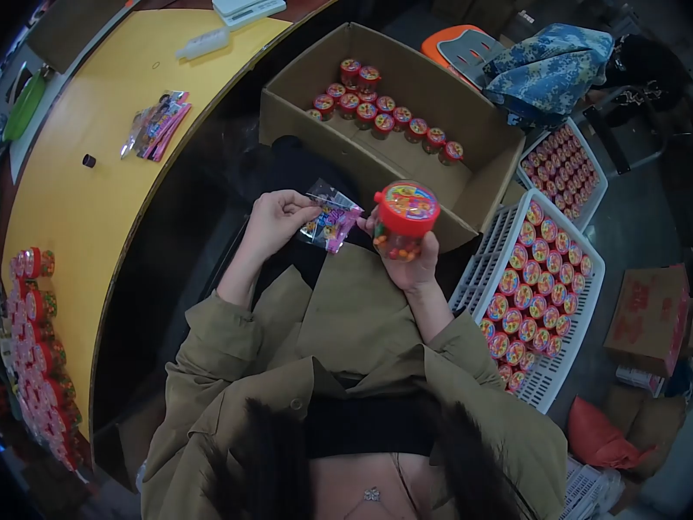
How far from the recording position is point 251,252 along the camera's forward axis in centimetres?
32.3

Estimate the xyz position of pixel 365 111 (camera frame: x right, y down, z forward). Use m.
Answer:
(0.057, -0.479, 0.765)

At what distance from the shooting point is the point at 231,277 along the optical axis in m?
0.322

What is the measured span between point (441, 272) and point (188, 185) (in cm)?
89.3

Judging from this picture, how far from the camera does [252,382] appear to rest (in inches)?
7.80

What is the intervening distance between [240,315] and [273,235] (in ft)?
0.377

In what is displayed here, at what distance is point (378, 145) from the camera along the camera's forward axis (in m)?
0.852

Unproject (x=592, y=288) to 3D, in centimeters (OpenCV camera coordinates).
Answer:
(76.3, 9.1, 56.0)

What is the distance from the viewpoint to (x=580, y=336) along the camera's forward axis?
0.534 meters

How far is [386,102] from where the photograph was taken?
77.5cm

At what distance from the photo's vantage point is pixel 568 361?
1.738 feet

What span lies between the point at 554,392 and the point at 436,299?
1.931ft

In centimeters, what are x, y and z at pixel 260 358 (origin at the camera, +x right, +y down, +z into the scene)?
(-13.9, 15.7, 39.0)

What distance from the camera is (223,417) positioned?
6.68 inches

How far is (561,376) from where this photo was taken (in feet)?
1.725

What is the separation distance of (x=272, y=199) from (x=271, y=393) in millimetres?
236
